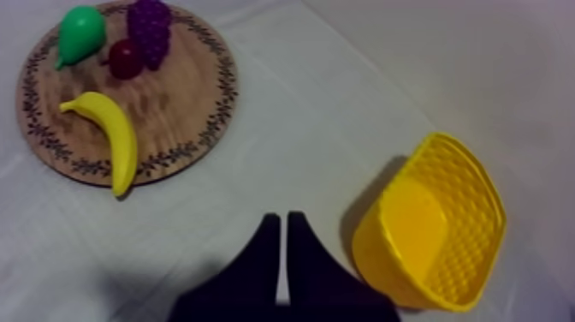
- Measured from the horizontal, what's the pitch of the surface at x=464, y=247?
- 73 degrees
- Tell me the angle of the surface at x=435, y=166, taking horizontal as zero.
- 83 degrees
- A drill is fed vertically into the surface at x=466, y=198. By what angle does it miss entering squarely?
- 85 degrees
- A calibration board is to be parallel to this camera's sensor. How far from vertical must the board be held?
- 57 degrees
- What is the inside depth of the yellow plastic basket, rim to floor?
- 9.6 centimetres
